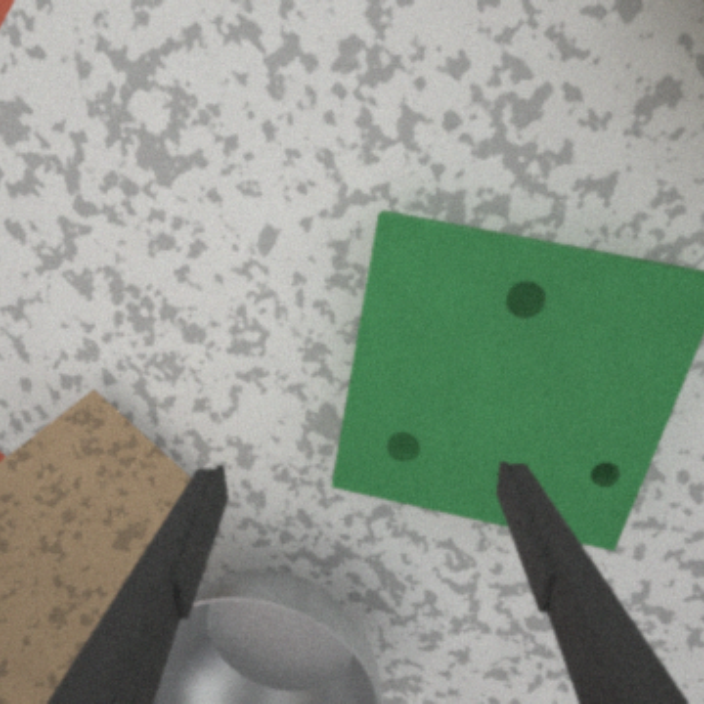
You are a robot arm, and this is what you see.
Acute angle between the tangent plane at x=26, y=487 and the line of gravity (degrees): 25
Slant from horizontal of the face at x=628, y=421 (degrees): 0
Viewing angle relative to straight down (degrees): 21
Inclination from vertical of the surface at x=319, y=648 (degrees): 90
